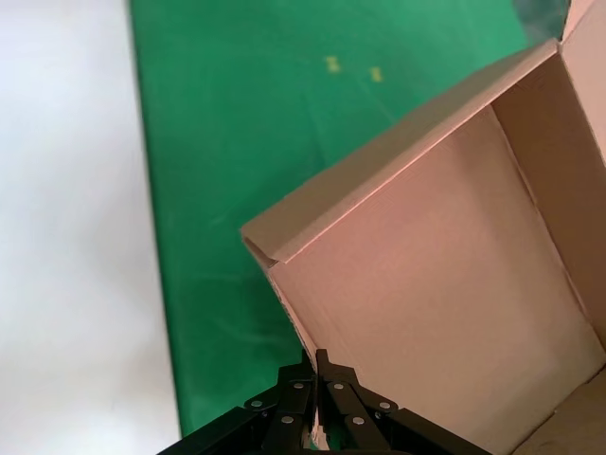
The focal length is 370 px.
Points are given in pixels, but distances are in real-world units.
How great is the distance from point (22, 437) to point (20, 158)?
5.08 inches

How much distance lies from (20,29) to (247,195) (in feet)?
0.507

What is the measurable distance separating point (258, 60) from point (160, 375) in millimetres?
234

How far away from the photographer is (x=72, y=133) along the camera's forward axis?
20.1 centimetres

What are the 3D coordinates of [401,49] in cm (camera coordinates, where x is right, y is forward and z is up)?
(10.5, 39.9, 19.4)

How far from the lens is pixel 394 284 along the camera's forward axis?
229mm

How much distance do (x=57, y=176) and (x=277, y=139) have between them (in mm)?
143

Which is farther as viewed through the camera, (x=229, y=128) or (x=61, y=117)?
(x=229, y=128)

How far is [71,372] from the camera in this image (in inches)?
6.69

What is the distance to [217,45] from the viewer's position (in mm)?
272

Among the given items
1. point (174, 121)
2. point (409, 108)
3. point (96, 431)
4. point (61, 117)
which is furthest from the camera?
point (409, 108)

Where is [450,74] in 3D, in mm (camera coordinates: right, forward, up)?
(172, 437, 184)

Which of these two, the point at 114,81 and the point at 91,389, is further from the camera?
the point at 114,81

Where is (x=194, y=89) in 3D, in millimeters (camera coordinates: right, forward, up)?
(-75, 251, 95)

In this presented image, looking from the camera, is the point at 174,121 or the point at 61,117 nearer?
the point at 61,117

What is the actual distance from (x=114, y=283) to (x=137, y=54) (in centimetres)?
14.9

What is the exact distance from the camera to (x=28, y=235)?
6.97 inches

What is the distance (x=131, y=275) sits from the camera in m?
0.196

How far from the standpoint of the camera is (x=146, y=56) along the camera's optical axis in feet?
0.787

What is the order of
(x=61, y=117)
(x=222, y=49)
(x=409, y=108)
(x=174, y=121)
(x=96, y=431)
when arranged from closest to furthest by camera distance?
(x=96, y=431)
(x=61, y=117)
(x=174, y=121)
(x=222, y=49)
(x=409, y=108)

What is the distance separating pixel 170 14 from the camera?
259 millimetres

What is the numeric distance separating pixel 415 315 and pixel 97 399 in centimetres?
17.9

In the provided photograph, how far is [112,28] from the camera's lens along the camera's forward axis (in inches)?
9.16
